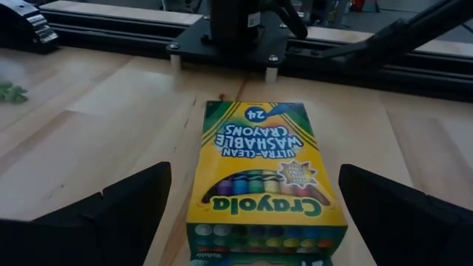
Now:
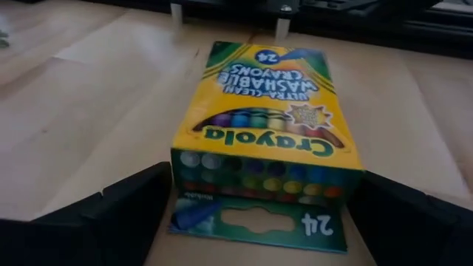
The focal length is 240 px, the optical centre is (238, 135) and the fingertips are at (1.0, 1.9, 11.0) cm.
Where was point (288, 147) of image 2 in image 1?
[284, 210]
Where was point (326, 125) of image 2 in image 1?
[313, 182]
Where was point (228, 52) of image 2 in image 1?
[221, 112]
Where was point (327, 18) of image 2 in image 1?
[311, 65]
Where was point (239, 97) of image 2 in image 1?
[236, 160]
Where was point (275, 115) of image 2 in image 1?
[269, 177]
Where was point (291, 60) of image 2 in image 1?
[276, 115]
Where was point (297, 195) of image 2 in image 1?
[295, 247]
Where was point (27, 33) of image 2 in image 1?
[43, 85]
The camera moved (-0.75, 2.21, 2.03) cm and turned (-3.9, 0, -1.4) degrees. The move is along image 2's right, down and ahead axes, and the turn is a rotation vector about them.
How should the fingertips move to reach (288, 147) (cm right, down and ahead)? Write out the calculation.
Match in image 1: (284, 210)
Lens distortion: small
With the camera's turn undone = (284, 210) rotated by (3.9, 0, 1.4) degrees = (282, 193)
Shift in y = 193 - 147 = 46 px
Pixels from centre = 193 - 135 = 58 px
Depth = (focal length · move down - pixels from centre · move ahead) / shift = (240 · 2.21 - 58 · 2.03) / 46 = (530.4 - 117.74) / 46 = 412.66 / 46 = 9.0 cm
Right of the camera = (x - centre x) · depth / focal length = (288 - 238) · 9.0 / 240 = 1.9 cm
Down from the camera = (y - centre y) · depth / focal length = (147 - 135) · 9.0 / 240 = 0.5 cm
From the fingertips = (right, down, depth) - fingertips = (1.9, 0.5, 9.0) - (1.0, 1.9, 11.0) = (0.9, -1.4, -2.0) cm
If I closed now, would that point be between the fingertips? no
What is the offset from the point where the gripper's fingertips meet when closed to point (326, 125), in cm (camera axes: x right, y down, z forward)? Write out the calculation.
Match in image 1: (313, 182)
Lens distortion: small
With the camera's turn undone = (313, 182) rotated by (3.9, 0, 1.4) degrees = (311, 167)
Shift in y = 167 - 125 = 42 px
Pixels from centre = 167 - 135 = 32 px
Depth = (focal length · move down - pixels from centre · move ahead) / shift = (240 · 2.21 - 32 · 2.03) / 42 = (530.4 - 64.96) / 42 = 465.44 / 42 = 11.1 cm
Right of the camera = (x - centre x) · depth / focal length = (326 - 238) · 11.1 / 240 = 4.1 cm
Down from the camera = (y - centre y) · depth / focal length = (125 - 135) · 11.1 / 240 = -0.5 cm
From the fingertips = (right, down, depth) - fingertips = (4.1, -0.5, 11.1) - (1.0, 1.9, 11.0) = (3.1, -2.4, 0.1) cm
If I closed now, would that point be between the fingertips? no
